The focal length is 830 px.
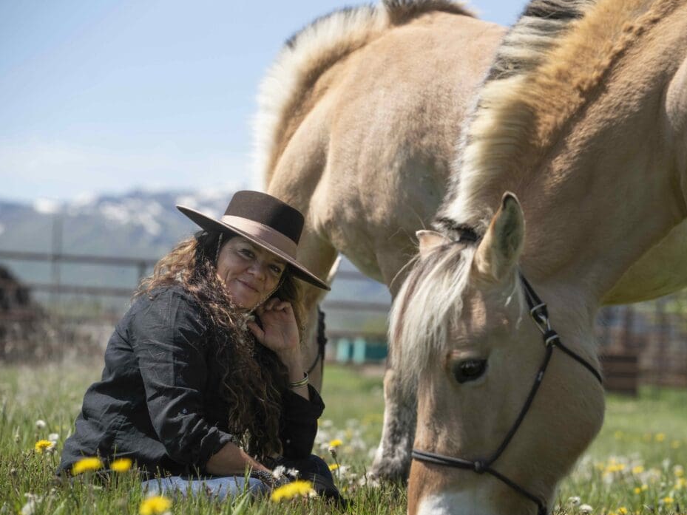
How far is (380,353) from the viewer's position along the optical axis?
23.3m

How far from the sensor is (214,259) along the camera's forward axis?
368 centimetres

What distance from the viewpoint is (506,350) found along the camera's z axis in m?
2.89

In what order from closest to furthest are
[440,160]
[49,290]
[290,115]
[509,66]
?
[509,66]
[440,160]
[290,115]
[49,290]

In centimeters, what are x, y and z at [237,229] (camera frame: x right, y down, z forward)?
(-45, -12, 355)

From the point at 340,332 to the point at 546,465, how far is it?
16741 millimetres

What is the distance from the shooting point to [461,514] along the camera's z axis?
2.75 metres

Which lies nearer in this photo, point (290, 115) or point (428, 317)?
point (428, 317)

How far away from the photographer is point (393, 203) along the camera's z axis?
440 centimetres

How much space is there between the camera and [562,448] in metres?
2.92

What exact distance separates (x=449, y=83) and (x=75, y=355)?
8439 mm

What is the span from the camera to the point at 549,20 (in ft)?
11.3

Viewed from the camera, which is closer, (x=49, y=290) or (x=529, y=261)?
(x=529, y=261)

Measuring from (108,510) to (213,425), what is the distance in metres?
0.73

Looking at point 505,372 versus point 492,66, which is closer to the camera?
point 505,372

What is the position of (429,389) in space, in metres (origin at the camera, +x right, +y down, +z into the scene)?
(0.30, 0.46, 2.88)

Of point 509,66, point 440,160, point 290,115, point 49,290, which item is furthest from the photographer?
point 49,290

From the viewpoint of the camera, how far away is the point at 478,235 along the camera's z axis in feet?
9.90

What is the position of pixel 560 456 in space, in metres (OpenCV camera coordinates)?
(0.76, 0.70, 2.92)

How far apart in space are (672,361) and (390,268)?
1942cm

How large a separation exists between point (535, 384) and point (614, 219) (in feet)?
2.43

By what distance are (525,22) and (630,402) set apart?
45.4 ft

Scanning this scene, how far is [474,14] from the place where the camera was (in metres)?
5.33
